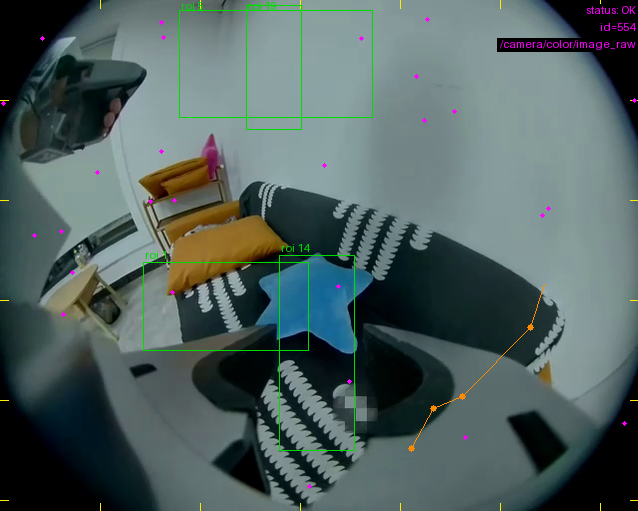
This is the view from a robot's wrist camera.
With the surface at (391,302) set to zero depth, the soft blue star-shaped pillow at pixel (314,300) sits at -58 mm.
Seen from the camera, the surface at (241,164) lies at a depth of 1046 mm.
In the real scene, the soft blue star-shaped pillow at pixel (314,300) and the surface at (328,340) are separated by 95 mm, point to point.
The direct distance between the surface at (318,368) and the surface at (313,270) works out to 244 mm.
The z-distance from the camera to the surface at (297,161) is 600 mm.
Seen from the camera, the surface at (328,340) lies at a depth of 304 mm.
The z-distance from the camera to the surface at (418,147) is 281 mm.
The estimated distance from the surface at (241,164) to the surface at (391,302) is 1364 mm.
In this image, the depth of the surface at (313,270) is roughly 390 mm.
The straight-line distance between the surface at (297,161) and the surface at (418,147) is 484 mm.
